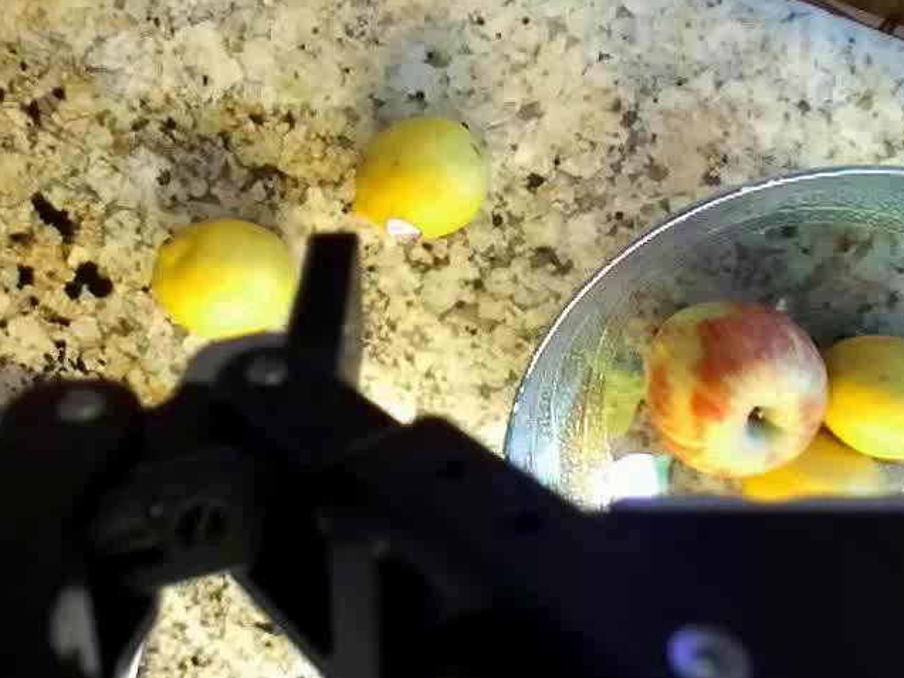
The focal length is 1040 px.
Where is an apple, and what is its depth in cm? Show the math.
Location: (734, 363)
Edge pixels: (646, 390), (826, 390)
Apparent size = 826 - 646 = 180 px
Physical size: about 8.0 cm
Depth = focal length * physical size / apparent size = 1040 * 8.0 / 180 = 46.2 cm
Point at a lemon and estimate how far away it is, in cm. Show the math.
Location: (425, 172)
Edge pixels: (358, 170), (487, 182)
Apparent size = sqrt((487 - 358)^2 + (182 - 170)^2) = 130 px
Physical size: about 6.1 cm
Depth = focal length * physical size / apparent size = 1040 * 6.1 / 130 = 48.8 cm
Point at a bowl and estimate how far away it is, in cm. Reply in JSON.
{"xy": [809, 243], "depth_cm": 51.9}
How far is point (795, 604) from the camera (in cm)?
8.5
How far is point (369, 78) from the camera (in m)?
0.525
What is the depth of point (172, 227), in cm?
56.2
